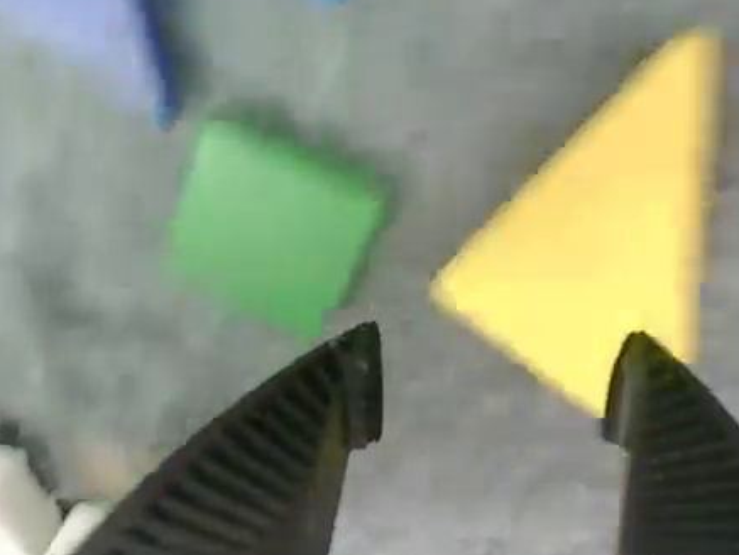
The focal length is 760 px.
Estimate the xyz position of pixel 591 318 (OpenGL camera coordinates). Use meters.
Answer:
(0.043, -0.008, -0.147)

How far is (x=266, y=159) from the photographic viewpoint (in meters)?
0.139

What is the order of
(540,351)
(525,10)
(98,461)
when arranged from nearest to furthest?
(525,10) → (540,351) → (98,461)

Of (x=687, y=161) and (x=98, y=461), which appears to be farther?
(x=98, y=461)

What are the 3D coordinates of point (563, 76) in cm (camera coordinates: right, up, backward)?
(3.5, 3.6, -13.3)

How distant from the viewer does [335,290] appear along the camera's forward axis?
0.493ft

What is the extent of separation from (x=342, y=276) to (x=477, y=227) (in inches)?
1.12

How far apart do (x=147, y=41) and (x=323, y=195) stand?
0.130 feet

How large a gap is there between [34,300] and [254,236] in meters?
0.057

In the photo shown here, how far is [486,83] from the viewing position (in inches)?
5.36

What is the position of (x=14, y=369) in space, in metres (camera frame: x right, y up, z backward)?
(-0.079, -0.020, -0.182)

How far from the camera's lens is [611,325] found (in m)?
0.147

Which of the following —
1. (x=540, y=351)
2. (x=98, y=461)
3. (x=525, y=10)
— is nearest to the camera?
(x=525, y=10)

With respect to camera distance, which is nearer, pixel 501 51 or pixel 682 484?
pixel 682 484

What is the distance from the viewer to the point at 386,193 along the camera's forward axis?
0.488ft

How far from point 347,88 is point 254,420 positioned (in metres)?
0.065

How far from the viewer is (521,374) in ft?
0.547

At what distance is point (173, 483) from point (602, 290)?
8.6 cm

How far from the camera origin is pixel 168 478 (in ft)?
0.309

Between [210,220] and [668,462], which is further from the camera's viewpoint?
[210,220]

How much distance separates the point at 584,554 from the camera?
0.191m

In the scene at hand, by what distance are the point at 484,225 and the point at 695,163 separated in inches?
1.63

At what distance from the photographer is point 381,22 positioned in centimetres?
13.3
